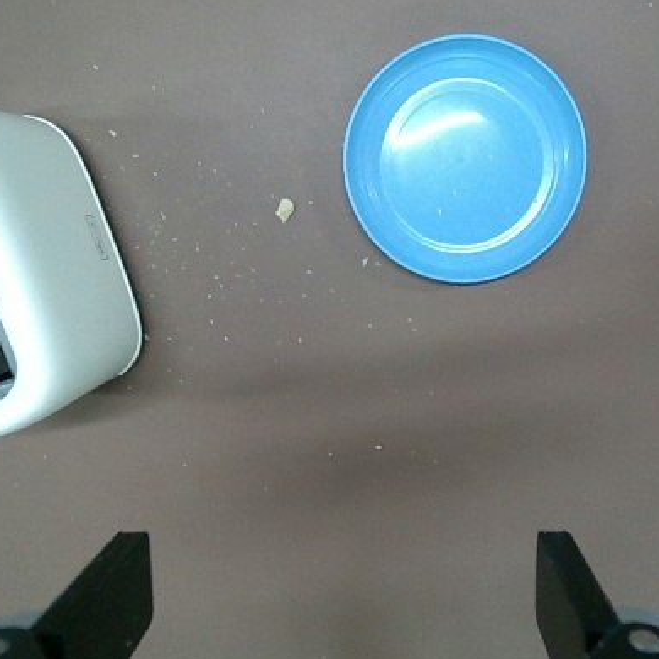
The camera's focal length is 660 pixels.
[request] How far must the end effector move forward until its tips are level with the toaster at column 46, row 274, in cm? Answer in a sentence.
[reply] The approach-axis offset between the TCP and the toaster at column 46, row 274 is 27.2 centimetres.
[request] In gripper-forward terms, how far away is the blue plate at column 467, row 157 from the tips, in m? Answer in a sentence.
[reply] The approach-axis offset between the TCP and the blue plate at column 467, row 157 is 0.394 metres.
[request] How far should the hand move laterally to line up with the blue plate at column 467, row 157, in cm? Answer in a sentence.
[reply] Centering the tool tip on the blue plate at column 467, row 157 calls for a sideways translation of 7.6 centimetres right.
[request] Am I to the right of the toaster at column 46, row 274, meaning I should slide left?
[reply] yes
